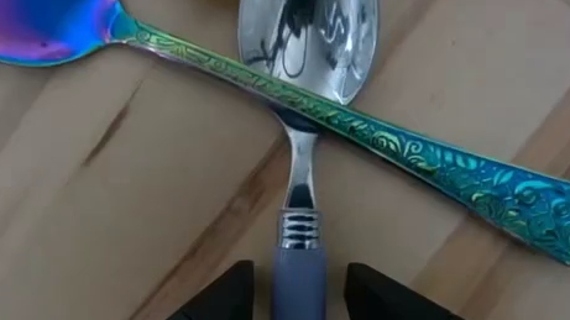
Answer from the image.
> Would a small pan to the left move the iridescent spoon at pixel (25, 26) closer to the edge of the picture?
no
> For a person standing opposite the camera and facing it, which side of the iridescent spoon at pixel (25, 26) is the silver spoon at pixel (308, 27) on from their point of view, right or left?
left
